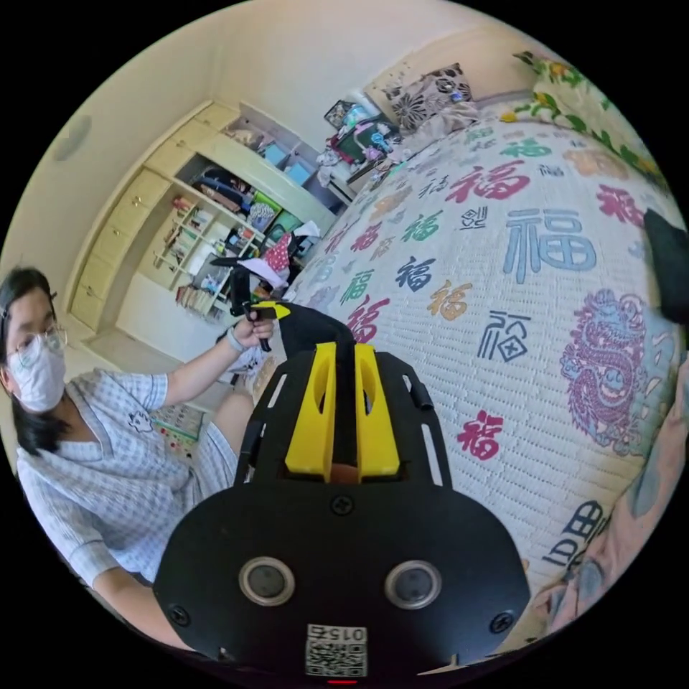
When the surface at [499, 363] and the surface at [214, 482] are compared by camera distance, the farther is the surface at [214, 482].
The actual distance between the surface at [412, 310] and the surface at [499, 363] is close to 0.155 m.
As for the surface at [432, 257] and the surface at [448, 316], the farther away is the surface at [432, 257].
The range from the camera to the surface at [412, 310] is 0.295 m.
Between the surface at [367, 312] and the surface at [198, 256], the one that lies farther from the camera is the surface at [198, 256].
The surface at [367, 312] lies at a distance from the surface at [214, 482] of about 0.595 m.
